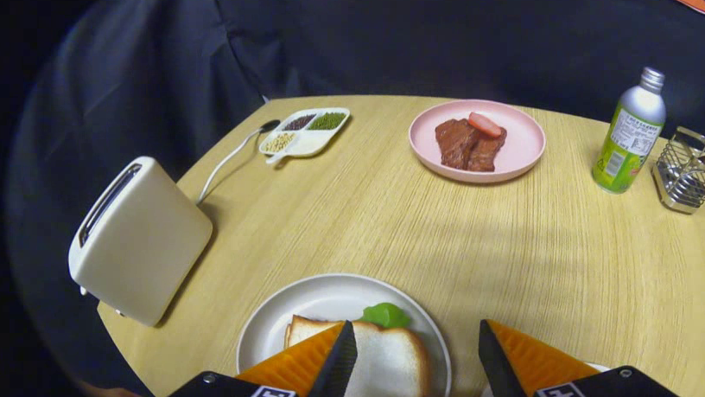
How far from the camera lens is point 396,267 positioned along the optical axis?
27.7 cm

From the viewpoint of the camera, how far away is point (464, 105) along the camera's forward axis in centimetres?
43.3

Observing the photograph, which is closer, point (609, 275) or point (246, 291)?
point (609, 275)

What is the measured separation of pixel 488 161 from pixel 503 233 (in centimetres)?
11.7

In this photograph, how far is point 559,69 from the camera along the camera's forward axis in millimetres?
379

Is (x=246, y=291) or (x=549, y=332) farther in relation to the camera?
(x=246, y=291)

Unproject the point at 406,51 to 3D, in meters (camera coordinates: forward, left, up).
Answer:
(0.566, -0.103, 0.391)

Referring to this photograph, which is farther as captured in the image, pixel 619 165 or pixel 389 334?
pixel 619 165

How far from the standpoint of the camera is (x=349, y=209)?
357 millimetres

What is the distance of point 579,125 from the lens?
35.8cm

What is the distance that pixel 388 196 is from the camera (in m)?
0.354

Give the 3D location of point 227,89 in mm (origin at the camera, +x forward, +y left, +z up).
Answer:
(885, 473, 442)

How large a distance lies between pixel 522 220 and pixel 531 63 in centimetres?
39.3

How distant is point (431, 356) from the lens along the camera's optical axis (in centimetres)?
18.4

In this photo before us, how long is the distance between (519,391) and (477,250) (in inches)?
8.42

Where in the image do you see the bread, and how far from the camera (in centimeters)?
(384, 370), 16.3 centimeters

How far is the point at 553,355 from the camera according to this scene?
7.6 centimetres

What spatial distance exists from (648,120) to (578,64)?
11.48 inches
